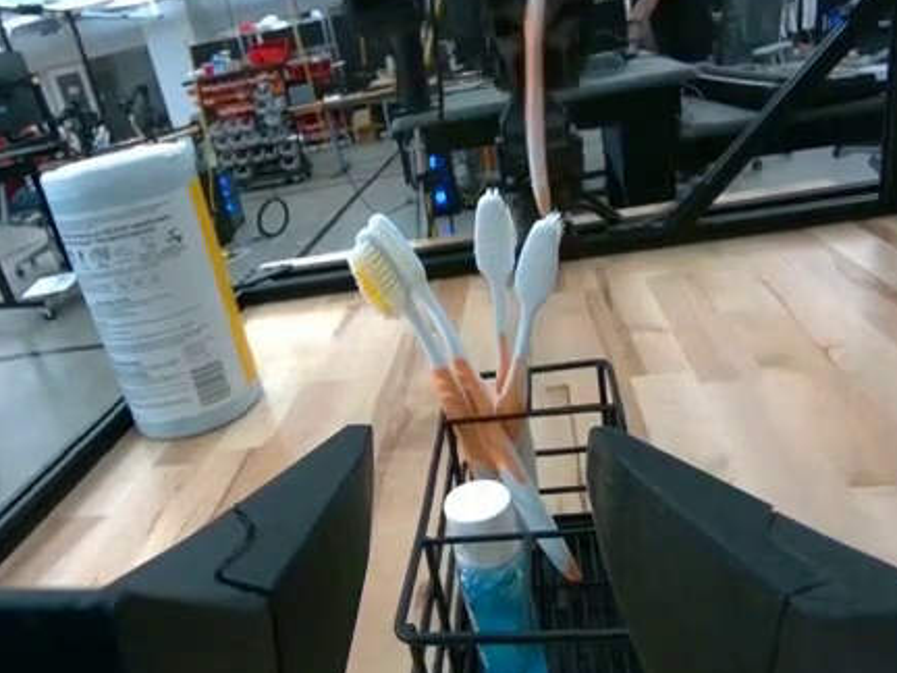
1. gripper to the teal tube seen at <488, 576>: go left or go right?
right
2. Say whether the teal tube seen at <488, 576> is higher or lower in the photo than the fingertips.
lower
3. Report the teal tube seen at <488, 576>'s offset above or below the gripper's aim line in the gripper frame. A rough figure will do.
down: 9 cm
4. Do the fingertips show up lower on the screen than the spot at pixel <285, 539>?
no
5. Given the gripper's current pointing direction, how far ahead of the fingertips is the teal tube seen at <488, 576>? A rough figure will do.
about 8 cm
